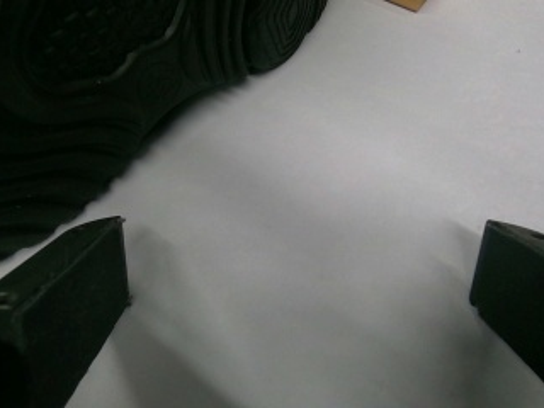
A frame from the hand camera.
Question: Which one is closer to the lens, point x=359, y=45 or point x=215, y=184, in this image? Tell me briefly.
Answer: Should be point x=215, y=184.

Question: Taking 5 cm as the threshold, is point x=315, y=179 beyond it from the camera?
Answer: yes

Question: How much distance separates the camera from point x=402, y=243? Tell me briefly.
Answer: Somewhere near 11 cm.

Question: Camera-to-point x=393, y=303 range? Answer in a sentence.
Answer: It's about 10 cm away.

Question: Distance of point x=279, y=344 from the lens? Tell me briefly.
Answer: Roughly 10 cm from the viewpoint.

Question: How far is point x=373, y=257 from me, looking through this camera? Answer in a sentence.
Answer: Point x=373, y=257 sits about 11 cm away.

